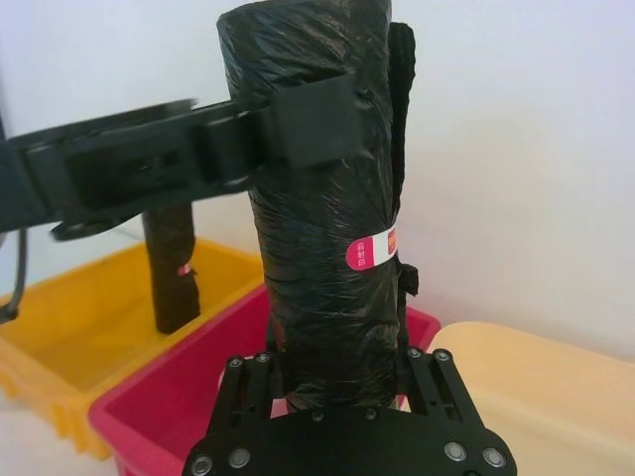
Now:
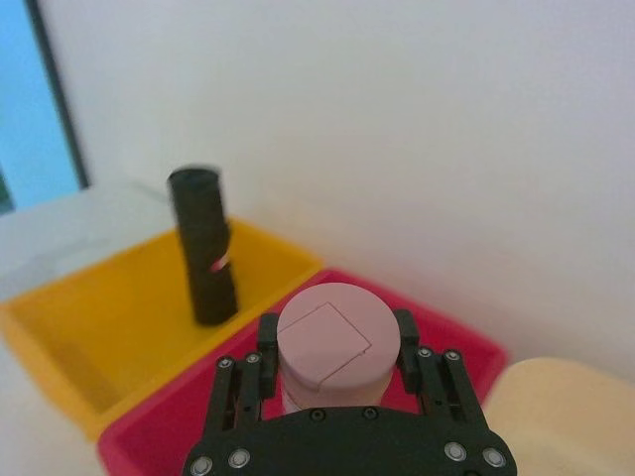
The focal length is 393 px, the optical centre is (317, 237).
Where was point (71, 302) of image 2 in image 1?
[35, 313]
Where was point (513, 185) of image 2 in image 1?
[433, 189]
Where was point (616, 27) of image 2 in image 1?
[491, 69]
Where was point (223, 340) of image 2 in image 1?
[196, 328]
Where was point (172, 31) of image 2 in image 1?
[131, 68]
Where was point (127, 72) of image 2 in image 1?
[81, 106]
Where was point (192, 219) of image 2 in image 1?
[163, 224]
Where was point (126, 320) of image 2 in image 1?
[88, 332]
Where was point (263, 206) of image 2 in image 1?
[218, 225]
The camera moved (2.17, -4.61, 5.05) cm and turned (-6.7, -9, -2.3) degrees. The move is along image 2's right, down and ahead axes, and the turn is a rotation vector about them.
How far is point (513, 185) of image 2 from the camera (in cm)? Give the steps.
Match in image 1: (433, 189)
Lens distortion: small
Without the rotation = (433, 189) rotated by (6.7, 9, 2.3) degrees = (510, 143)
Parallax in y = 143 - 185 = -42 px
Pixels from centre = 143 - 237 = -94 px
Depth = (focal length * move down - pixels from centre * move ahead) / parallax = (393 * (-4.61) - (-94) * 5.05) / (-42) = (-1811.73 - (-474.7)) / (-42) = -1337.03 / (-42) = 31.8 cm
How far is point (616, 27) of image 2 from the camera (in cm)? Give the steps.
Match in image 1: (491, 69)
Lens distortion: small
Without the rotation = (491, 69) rotated by (6.7, 9, 2.3) degrees = (594, 2)
Parallax in y = 2 - 27 = -25 px
Pixels from centre = 2 - 237 = -235 px
Depth = (focal length * move down - pixels from centre * move ahead) / parallax = (393 * (-4.61) - (-235) * 5.05) / (-25) = (-1811.73 - (-1186.75)) / (-25) = -624.98 / (-25) = 25.0 cm
